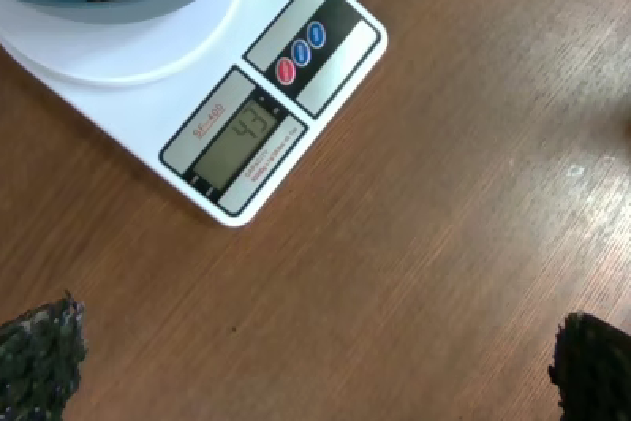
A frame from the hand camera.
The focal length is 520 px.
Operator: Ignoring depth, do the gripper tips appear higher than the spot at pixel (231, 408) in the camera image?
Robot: yes
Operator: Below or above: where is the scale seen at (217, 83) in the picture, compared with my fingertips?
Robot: above
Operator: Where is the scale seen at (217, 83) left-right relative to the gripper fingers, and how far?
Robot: 62 mm left
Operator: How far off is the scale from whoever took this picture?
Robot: approximately 289 mm
